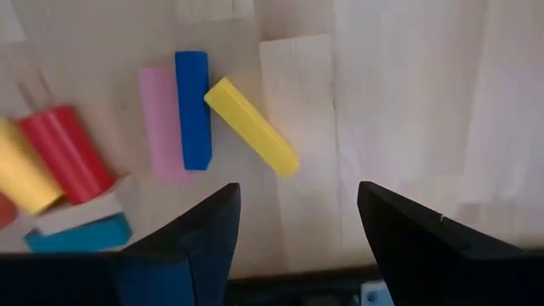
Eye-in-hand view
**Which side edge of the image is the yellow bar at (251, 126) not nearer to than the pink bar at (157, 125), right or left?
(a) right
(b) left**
b

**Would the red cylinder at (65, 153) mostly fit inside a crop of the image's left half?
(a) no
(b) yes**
b

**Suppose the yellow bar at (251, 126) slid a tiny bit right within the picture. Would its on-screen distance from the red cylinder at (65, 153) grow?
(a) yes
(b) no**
a

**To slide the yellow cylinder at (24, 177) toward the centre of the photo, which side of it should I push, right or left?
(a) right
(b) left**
b

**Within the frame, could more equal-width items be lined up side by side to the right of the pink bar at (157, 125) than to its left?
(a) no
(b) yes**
b

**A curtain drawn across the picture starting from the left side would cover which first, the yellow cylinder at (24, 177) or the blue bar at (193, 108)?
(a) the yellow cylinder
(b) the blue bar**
a

